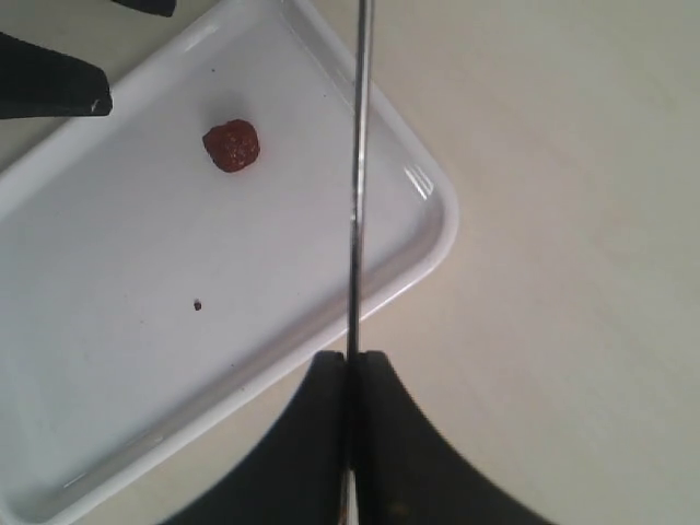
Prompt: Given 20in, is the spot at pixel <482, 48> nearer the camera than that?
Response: yes

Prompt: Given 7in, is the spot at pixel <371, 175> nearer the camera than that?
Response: no

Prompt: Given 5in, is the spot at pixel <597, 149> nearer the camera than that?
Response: no

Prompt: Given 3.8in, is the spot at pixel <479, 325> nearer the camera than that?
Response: no

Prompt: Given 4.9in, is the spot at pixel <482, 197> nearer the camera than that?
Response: no

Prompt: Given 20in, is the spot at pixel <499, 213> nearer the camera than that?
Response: yes

